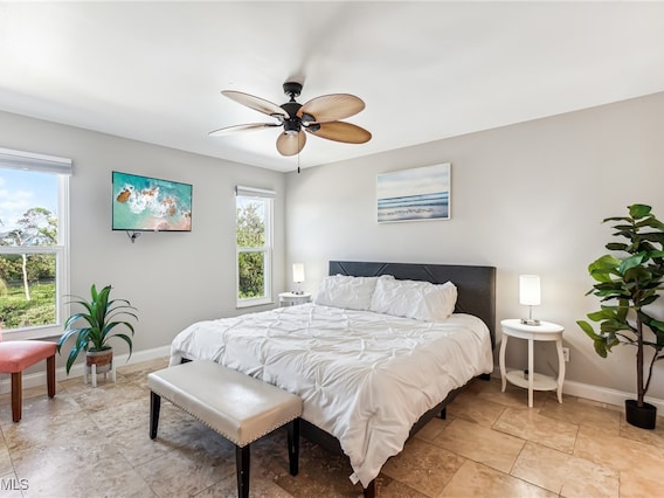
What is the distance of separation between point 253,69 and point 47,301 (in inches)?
123

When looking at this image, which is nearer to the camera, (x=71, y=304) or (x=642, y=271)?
(x=642, y=271)

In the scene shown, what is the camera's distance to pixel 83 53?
2140 millimetres

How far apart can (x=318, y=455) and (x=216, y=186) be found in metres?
3.73

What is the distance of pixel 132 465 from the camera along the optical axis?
6.71 ft

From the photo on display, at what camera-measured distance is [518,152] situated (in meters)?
3.46

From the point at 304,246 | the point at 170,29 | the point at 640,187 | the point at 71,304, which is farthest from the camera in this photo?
the point at 304,246

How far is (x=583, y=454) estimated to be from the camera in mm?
2264

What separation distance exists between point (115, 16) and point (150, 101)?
3.66ft

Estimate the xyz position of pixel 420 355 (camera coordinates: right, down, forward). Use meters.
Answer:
(0.60, 0.73, 2.27)

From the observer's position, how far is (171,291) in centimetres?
424

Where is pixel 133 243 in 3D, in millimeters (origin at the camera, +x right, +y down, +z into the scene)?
(-2386, -64, 3908)

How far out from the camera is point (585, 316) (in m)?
3.12

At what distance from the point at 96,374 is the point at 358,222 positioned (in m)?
3.53

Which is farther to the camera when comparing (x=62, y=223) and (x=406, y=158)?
(x=406, y=158)

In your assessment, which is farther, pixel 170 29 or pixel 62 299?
pixel 62 299

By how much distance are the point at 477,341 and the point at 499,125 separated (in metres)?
2.24

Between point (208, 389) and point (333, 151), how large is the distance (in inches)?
132

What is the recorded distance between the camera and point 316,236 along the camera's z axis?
206 inches

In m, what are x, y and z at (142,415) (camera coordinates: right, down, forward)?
(-1.56, 1.36, 2.66)

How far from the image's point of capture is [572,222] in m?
3.17

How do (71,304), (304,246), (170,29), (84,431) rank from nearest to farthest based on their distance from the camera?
(170,29), (84,431), (71,304), (304,246)

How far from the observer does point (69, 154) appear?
3.41 metres
